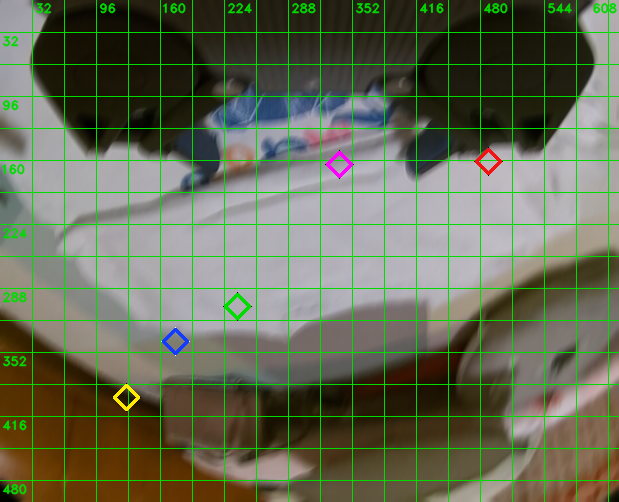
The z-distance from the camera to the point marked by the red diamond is 143 mm.
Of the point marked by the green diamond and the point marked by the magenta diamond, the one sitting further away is the point marked by the green diamond.
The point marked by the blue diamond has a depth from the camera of 319 mm.
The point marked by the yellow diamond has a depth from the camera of 562 mm.
